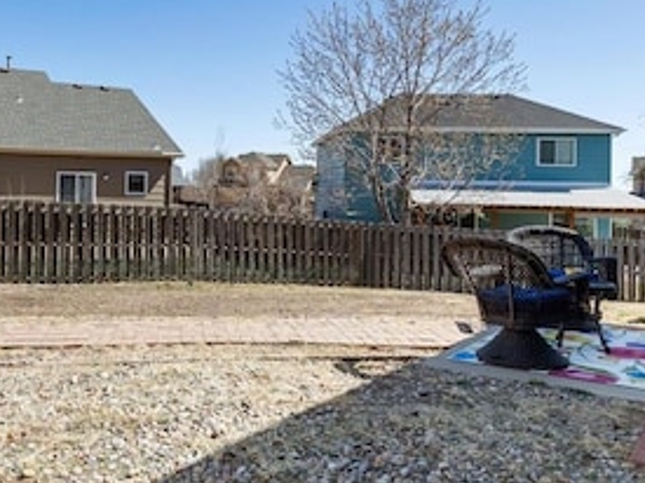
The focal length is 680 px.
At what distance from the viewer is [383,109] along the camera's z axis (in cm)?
1566

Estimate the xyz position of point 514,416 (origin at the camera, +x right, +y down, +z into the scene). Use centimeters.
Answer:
(103, 97, 428)

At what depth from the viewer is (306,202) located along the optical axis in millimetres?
25163

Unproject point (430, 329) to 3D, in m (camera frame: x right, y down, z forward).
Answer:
(1.01, 0.87, 7.37)

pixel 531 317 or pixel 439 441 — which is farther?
pixel 531 317

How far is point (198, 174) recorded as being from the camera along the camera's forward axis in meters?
38.0

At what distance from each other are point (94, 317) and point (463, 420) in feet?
15.0

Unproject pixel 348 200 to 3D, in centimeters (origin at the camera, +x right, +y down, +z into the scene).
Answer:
(62, -123, 2048)

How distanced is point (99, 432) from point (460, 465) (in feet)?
5.94

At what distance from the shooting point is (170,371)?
4.99 metres

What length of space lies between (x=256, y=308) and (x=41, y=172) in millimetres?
11575

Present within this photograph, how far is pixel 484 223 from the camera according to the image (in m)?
22.2

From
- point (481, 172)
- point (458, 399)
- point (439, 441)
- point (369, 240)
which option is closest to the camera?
point (439, 441)

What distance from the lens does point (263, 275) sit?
1198 centimetres

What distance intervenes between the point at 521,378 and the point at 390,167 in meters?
10.9

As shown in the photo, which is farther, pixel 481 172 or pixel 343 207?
pixel 343 207

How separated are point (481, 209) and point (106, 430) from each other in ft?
57.9

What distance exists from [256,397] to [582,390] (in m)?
2.11

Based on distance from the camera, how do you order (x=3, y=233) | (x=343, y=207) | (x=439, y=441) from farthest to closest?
(x=343, y=207) → (x=3, y=233) → (x=439, y=441)

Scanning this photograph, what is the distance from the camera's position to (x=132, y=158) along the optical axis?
18.8 m

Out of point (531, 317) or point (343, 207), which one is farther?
point (343, 207)

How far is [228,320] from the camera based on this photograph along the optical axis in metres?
7.60

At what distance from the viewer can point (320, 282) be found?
12257 mm
